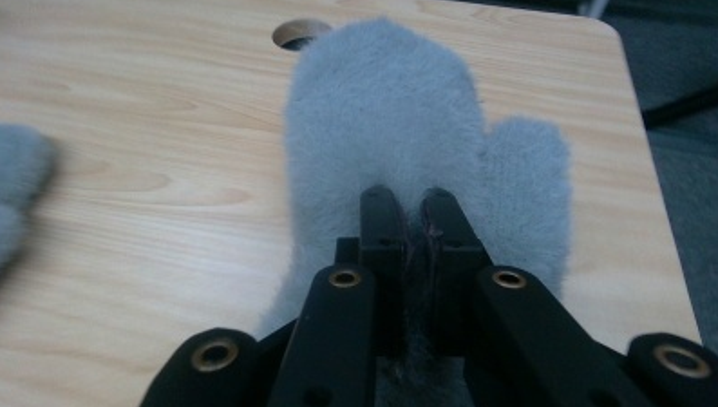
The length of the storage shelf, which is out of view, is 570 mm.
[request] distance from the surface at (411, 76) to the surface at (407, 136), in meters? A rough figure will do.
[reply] Roughly 0.03 m
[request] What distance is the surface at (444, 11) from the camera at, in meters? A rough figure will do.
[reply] Roughly 0.34 m
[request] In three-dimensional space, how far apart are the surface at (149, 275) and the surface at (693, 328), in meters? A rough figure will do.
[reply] Roughly 0.26 m
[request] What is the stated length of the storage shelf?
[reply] The stated length of the storage shelf is 570 mm.
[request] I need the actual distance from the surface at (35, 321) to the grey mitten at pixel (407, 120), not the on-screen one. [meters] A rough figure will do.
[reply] Roughly 0.19 m
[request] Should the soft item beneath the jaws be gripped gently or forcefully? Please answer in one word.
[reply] Gently
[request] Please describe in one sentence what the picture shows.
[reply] A black two-jaw gripper is positioned over a fuzzy grey mitten on a light wooden table, with part of another grey fuzzy item visible at the left edge.
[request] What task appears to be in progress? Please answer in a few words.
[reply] Grasping a grey mitten.
